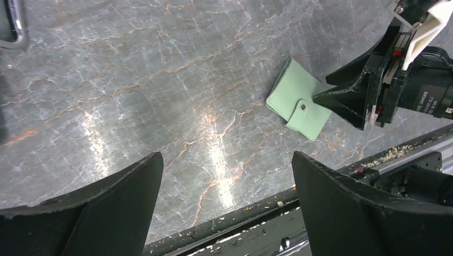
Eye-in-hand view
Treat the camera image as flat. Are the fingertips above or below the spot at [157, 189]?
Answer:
above
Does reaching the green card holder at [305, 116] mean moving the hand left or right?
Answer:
right
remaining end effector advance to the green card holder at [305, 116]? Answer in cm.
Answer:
14.7 cm
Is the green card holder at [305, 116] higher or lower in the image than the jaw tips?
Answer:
higher
